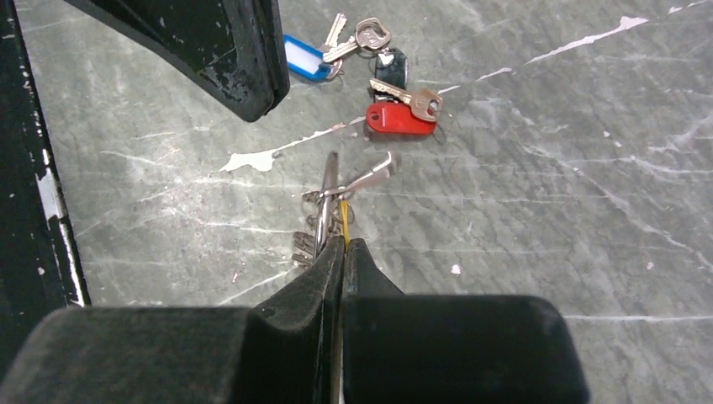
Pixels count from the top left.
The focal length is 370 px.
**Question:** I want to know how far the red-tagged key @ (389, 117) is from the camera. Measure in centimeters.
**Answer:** 24.3 centimeters.

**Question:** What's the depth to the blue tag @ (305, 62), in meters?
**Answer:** 0.250 meters.

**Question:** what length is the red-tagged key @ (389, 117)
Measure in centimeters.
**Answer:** 3.8 centimeters.

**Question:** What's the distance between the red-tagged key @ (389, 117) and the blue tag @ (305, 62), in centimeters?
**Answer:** 7.0 centimeters.

